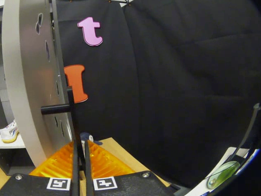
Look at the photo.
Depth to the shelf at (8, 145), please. Approx. 323 mm
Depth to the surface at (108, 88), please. Approx. 876 mm
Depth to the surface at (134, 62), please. Approx. 949 mm
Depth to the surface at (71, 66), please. Approx. 730 mm
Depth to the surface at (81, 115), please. Approx. 816 mm
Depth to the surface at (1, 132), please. Approx. 314 mm
